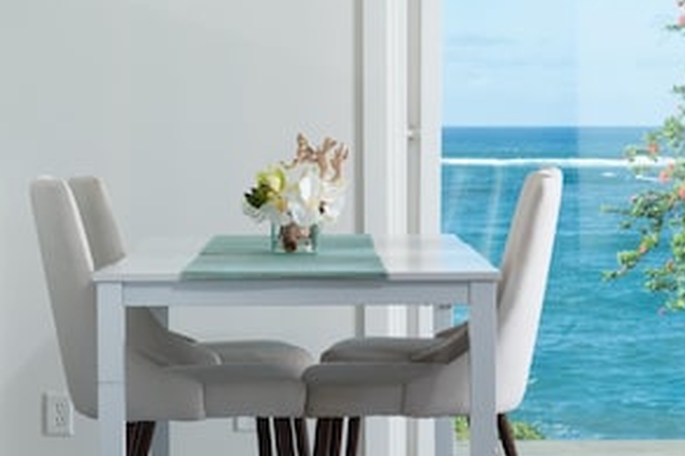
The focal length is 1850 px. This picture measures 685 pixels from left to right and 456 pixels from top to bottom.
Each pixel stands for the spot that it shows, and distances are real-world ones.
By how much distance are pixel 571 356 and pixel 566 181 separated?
524mm

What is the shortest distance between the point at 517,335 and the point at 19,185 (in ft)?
6.00

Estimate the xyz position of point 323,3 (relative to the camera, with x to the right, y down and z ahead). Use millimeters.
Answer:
(-54, -650, 5363)

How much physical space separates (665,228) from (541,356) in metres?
0.53

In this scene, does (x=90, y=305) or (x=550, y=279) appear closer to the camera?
(x=90, y=305)

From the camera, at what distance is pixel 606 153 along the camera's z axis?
5.55m

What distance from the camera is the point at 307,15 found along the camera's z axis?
17.6ft

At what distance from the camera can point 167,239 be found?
4.82 metres

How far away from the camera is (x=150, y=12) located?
5.36 m

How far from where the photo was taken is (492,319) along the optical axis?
147 inches

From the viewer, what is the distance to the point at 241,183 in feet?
17.7

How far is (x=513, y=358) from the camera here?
13.7 ft

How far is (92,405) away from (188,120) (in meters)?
1.47

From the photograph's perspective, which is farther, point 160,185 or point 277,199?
point 160,185

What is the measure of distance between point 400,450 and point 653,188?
109 cm

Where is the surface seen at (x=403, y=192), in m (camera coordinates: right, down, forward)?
(0.18, -0.10, 5.44)

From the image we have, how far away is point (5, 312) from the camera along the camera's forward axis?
5412 mm

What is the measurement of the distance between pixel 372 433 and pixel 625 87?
4.18 ft

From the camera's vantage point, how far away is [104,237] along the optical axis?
4795mm

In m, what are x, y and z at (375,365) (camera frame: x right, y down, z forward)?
(0.07, 0.31, 4.17)
